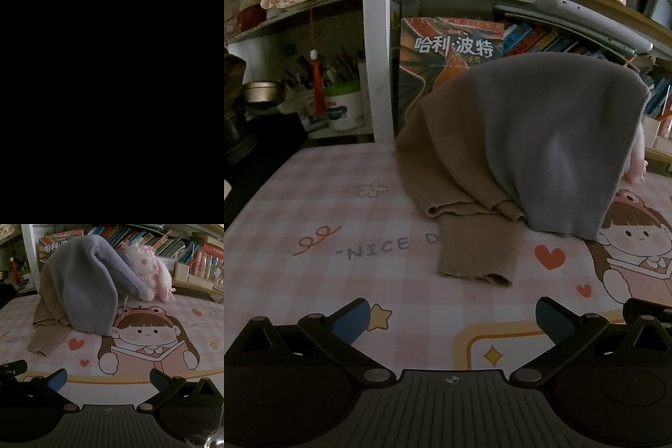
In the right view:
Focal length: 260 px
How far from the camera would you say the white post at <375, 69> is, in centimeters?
Its depth is about 36.1 cm.
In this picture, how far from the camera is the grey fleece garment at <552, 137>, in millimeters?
About 225 mm from the camera.
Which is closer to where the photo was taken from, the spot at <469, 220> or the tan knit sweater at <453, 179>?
Pretty sure it's the spot at <469, 220>.
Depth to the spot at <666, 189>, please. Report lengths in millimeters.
The camera is 383 mm from the spot at <666, 189>.
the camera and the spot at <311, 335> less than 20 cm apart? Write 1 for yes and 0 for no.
1
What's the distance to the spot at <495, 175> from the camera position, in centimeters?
It's roughly 29.1 cm from the lens.
